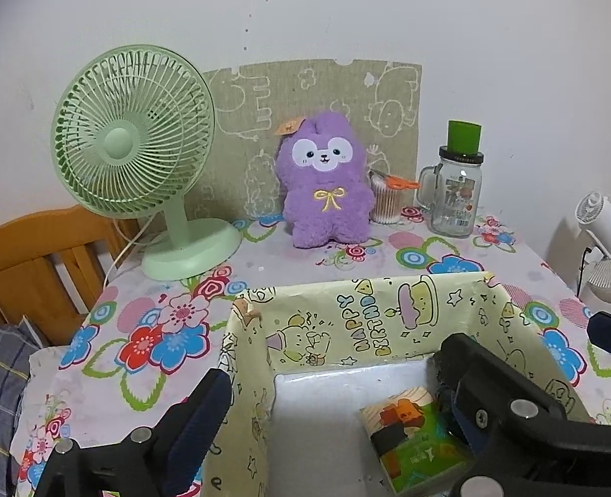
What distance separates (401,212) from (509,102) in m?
0.348

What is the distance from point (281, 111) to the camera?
0.488 meters

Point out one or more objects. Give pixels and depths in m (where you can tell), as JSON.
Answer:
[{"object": "glass mug jar", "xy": [456, 195]}, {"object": "wooden headboard", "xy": [29, 266]}, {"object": "purple plush", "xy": [325, 180], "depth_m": 0.429}, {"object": "green desk fan", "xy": [134, 142], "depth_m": 0.279}]

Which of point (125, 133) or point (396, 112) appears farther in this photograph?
point (396, 112)

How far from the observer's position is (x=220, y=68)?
440 mm

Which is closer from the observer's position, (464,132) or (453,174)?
(464,132)

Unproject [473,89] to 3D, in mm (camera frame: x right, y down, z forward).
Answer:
(307, -319, 463)

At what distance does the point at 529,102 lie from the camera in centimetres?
46.2

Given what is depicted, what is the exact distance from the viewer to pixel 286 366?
0.766ft

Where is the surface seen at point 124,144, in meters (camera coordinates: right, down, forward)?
(-0.197, -0.118, 0.274)

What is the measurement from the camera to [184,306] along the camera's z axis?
0.357 meters

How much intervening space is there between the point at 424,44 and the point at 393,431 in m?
0.575

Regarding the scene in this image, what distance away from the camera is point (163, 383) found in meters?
0.253

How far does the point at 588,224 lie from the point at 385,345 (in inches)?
23.90

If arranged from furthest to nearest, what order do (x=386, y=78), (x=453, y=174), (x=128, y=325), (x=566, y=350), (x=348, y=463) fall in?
(x=386, y=78)
(x=453, y=174)
(x=128, y=325)
(x=566, y=350)
(x=348, y=463)

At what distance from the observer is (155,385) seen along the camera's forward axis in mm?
252

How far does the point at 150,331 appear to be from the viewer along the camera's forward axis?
32.0 centimetres

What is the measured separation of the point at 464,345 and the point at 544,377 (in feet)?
0.354
